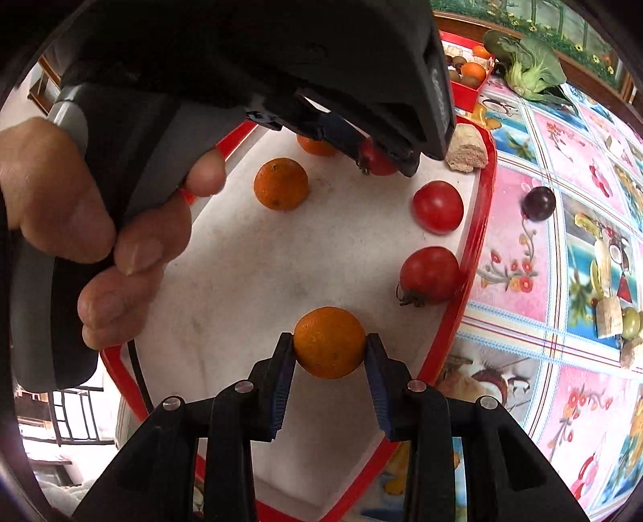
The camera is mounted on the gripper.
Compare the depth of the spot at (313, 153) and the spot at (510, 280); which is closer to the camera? the spot at (510, 280)
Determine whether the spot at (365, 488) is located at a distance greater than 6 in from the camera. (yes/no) no
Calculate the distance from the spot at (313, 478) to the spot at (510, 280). about 6.8 in
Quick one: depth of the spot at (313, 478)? about 4.3 in
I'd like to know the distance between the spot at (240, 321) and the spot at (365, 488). about 4.7 in
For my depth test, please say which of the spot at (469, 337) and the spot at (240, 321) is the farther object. the spot at (240, 321)
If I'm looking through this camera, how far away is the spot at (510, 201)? about 5.8 in
